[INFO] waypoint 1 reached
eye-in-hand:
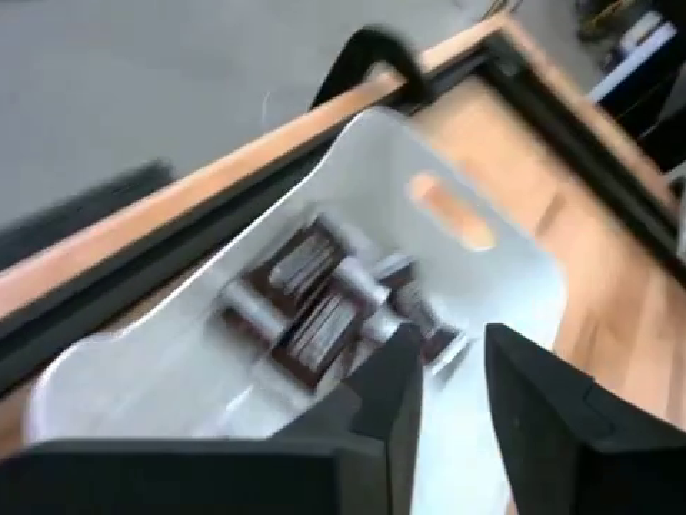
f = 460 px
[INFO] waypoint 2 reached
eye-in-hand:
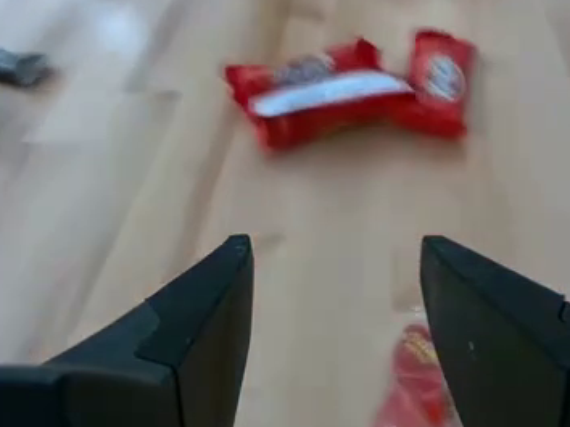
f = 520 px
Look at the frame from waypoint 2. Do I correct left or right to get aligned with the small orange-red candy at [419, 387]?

The lateral correction needed for the small orange-red candy at [419, 387] is to the right.

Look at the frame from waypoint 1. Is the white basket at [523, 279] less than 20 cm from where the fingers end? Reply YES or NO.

YES

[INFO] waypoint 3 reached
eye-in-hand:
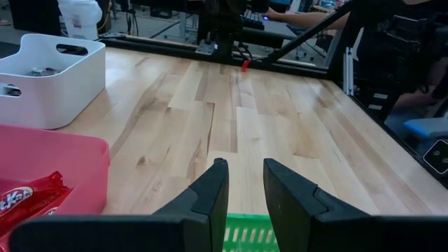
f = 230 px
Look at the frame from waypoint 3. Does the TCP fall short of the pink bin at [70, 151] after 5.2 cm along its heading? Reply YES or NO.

YES

